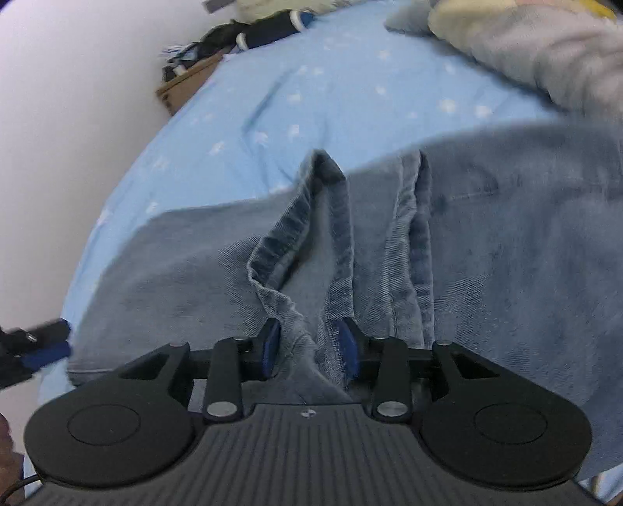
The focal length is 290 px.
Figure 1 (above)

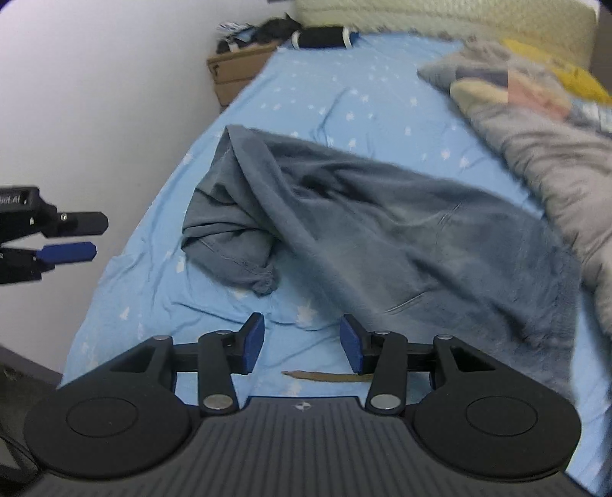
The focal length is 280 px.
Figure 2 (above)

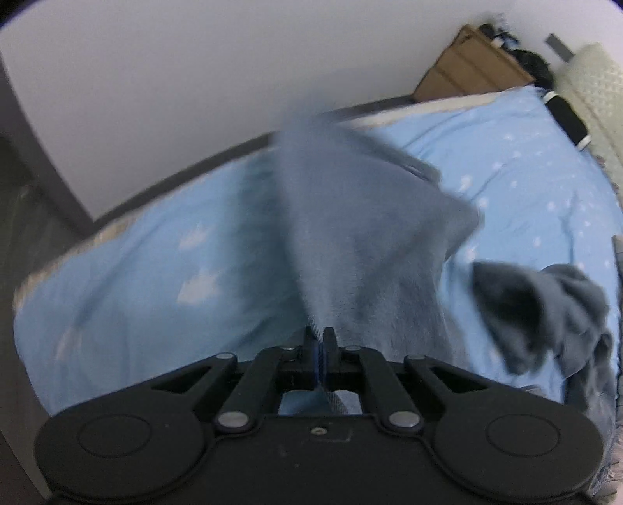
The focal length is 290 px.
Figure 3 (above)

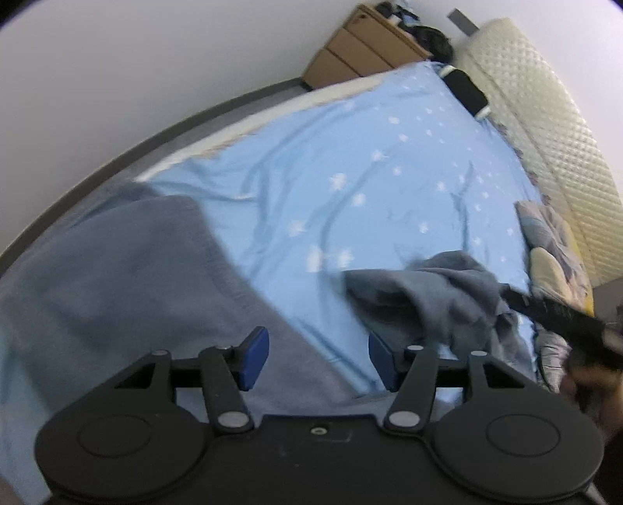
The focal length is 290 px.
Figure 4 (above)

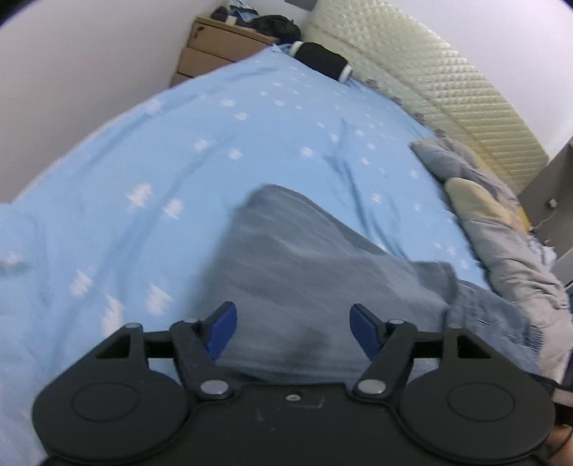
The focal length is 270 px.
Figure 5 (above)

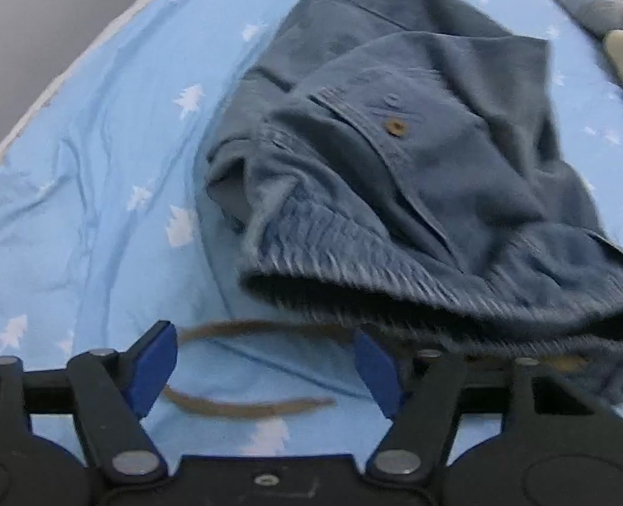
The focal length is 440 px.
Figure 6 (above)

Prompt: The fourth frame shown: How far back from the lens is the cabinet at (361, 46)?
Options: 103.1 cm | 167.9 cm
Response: 103.1 cm

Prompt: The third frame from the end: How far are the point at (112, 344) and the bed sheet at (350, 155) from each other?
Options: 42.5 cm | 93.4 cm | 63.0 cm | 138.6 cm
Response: 42.5 cm

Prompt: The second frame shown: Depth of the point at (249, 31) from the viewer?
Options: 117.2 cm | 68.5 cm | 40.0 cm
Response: 117.2 cm

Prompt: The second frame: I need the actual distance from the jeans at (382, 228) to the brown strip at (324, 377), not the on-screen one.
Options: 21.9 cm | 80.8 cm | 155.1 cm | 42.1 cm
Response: 21.9 cm

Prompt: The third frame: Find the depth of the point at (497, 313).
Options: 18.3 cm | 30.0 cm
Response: 30.0 cm

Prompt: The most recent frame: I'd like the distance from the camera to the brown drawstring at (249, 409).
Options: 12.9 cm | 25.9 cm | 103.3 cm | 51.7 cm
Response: 25.9 cm

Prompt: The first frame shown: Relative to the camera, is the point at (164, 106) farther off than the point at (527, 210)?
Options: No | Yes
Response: Yes

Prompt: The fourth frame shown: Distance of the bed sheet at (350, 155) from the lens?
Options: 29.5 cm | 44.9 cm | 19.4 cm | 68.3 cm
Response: 44.9 cm

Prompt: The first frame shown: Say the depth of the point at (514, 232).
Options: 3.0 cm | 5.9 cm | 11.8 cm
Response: 11.8 cm

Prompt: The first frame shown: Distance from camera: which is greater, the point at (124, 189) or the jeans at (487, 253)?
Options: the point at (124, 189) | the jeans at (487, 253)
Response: the point at (124, 189)

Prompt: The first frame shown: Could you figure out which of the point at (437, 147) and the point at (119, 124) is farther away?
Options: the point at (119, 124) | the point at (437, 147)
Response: the point at (119, 124)

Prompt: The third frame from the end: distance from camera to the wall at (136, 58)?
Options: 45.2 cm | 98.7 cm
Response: 45.2 cm

